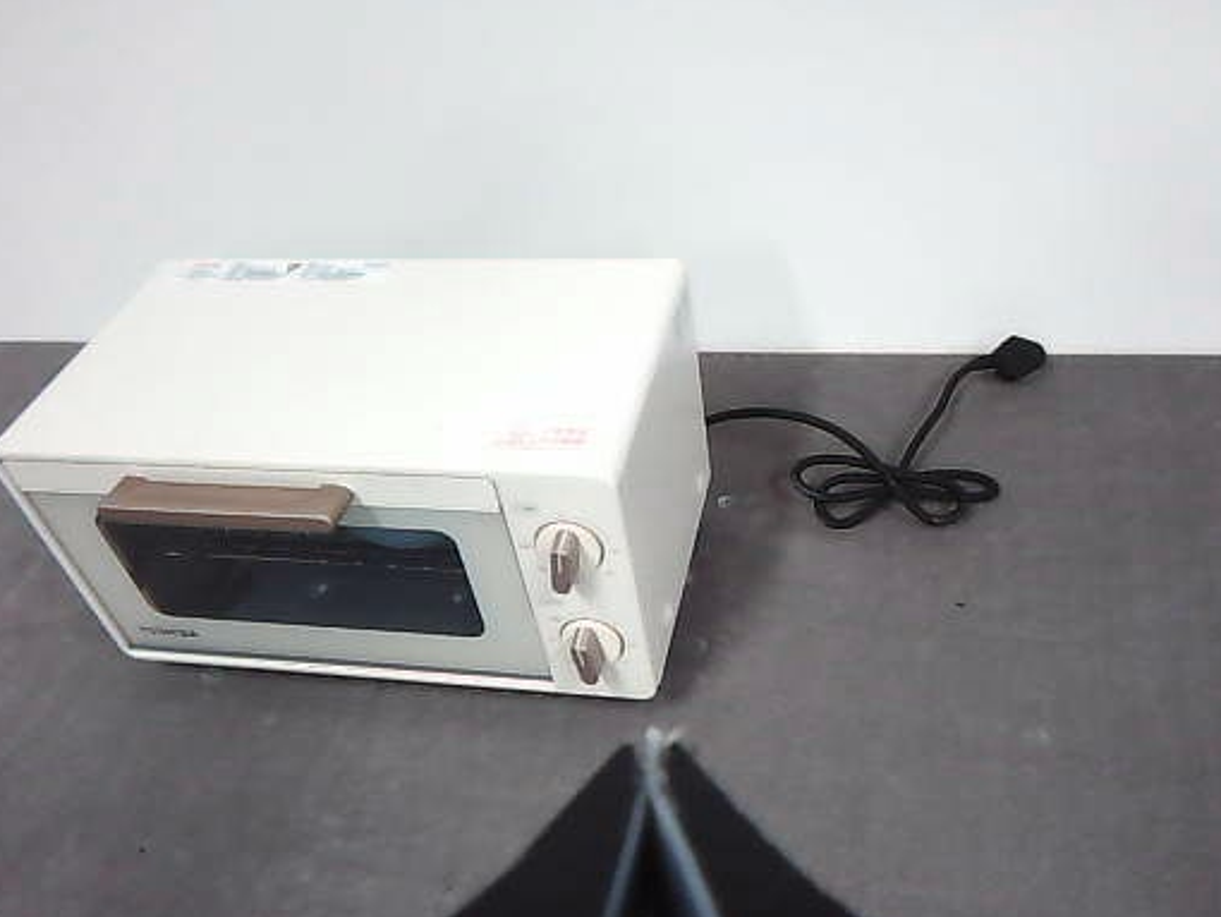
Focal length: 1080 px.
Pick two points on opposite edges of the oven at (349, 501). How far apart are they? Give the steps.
True span ≈ 25.9 cm
Edge pixels: (348, 674), (351, 262)
Apparent span = √((351 - 348)² + (674 - 262)²) = 412 px
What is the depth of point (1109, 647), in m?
0.680
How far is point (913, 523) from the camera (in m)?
0.774
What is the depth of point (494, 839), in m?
0.619
